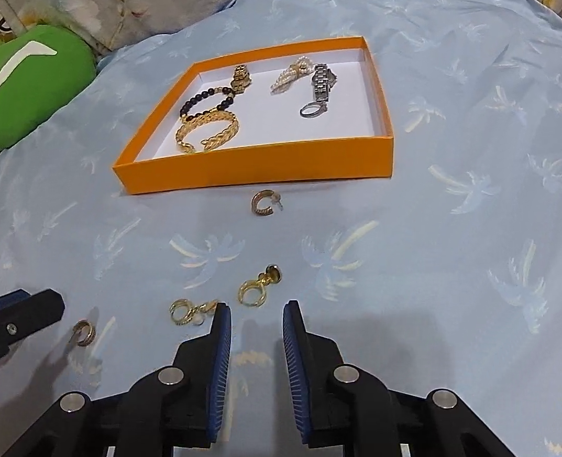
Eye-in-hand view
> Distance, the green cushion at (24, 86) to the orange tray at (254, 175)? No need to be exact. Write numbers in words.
Sixty-one centimetres.
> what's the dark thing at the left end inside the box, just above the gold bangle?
black beaded bracelet
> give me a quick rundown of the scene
A black two-finger gripper is over a pale blue-grey patterned cloth with a few small gold-colored jewelry pieces lying on it. Beyond them is a shallow orange-sided box with a white inside, holding bracelets and other jewelry. Part of something green shows at the upper left.
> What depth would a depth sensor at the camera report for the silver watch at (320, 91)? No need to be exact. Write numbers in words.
Twenty-eight centimetres.
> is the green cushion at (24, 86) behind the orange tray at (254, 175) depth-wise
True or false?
True.
